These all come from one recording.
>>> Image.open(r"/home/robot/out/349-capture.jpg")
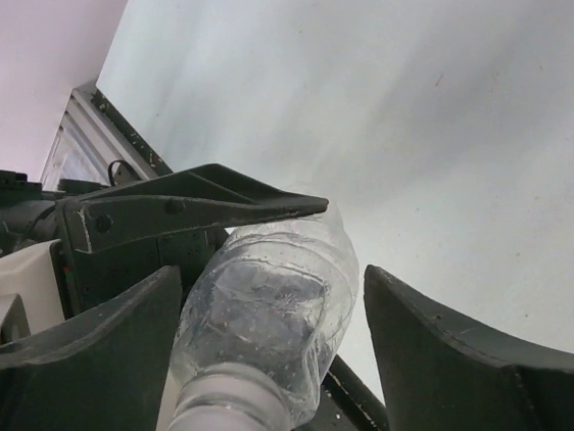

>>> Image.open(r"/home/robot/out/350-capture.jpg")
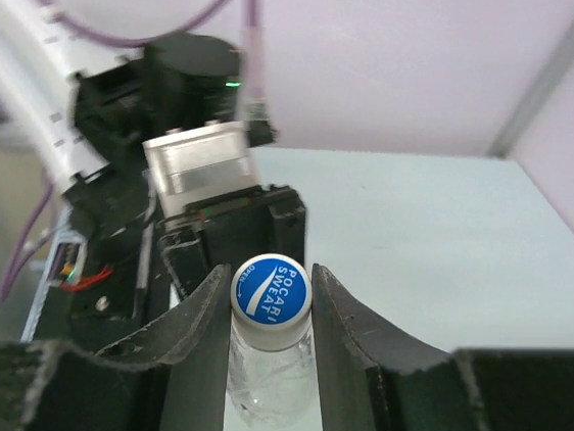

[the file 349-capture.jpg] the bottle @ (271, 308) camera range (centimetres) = 15.9
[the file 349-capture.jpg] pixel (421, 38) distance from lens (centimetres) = 33.2
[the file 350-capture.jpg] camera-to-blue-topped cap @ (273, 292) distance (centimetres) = 12.9
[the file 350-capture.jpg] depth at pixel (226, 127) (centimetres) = 18.8
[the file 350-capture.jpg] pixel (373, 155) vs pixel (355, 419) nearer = pixel (355, 419)
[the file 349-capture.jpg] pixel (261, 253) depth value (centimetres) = 18.0
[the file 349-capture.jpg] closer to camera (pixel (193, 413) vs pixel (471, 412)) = pixel (471, 412)
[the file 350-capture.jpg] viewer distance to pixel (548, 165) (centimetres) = 79.3
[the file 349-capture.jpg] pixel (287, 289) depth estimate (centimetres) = 16.5
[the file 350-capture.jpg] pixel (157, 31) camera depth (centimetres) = 63.8
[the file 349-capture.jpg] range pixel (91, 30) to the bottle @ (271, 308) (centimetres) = 64.7
